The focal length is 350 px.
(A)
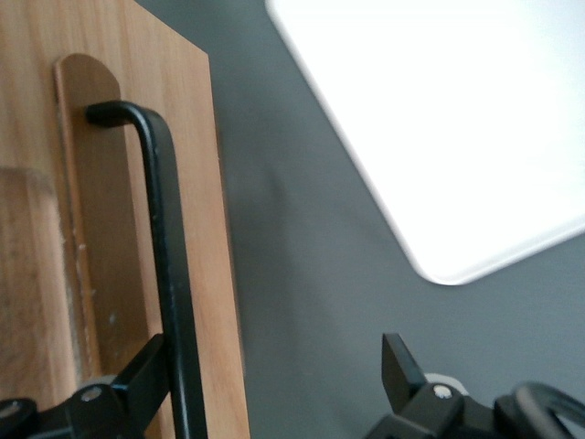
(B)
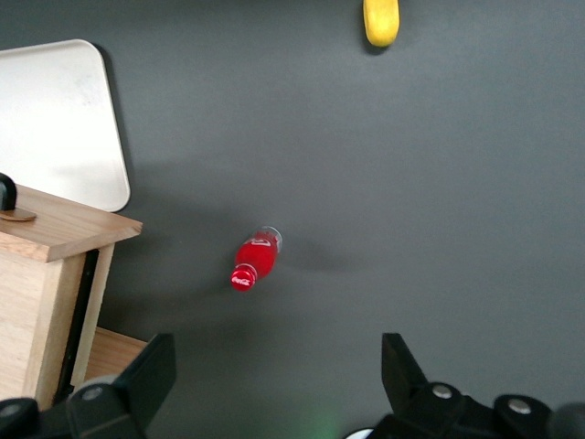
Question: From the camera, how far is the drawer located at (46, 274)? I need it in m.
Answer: 0.293

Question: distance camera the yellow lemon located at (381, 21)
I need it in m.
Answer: 0.475

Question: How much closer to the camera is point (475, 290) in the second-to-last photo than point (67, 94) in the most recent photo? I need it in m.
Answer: 0.201

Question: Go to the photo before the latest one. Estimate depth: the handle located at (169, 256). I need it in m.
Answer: 0.131

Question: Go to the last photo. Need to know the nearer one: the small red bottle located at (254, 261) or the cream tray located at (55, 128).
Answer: small red bottle

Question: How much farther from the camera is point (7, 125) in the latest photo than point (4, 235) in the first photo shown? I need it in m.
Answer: 0.449

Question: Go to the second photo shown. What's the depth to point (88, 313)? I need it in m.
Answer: 0.356

